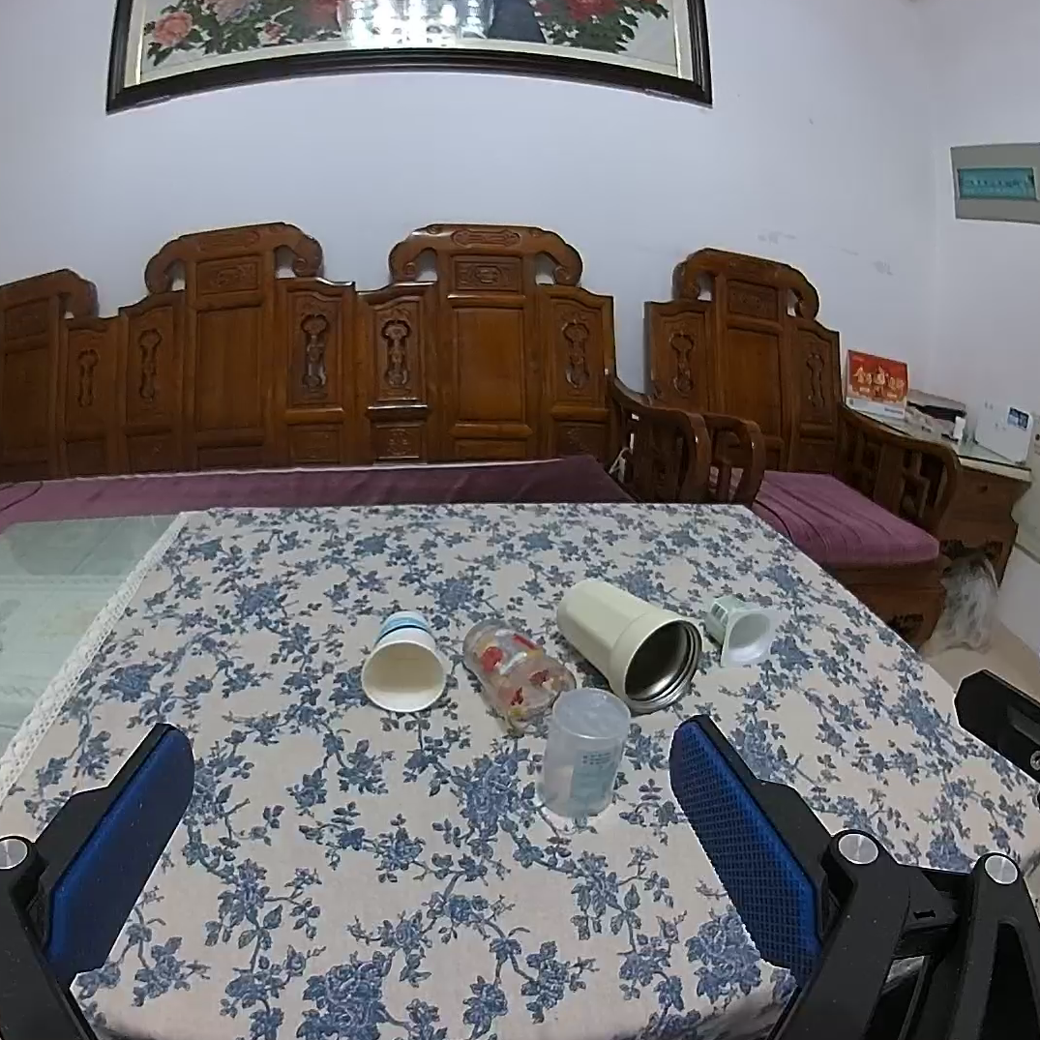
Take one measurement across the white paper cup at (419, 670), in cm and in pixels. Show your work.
Actual size ≈ 7.1 cm
Opposite edges: (372, 647), (445, 684)
Size in the image = √((445 − 372)² + (684 − 647)²) = 82 px
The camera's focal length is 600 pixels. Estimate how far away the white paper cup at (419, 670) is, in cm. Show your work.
Depth = focal length × actual size / size in the image = 600 × 7.1 / 82 = 52.0 cm
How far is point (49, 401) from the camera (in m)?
1.495
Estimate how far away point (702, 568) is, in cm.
75.8
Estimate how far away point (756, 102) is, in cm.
124.1
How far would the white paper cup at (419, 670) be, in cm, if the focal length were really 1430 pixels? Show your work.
Depth = focal length × actual size / size in the image = 1430 × 7.1 / 82 = 123.8 cm
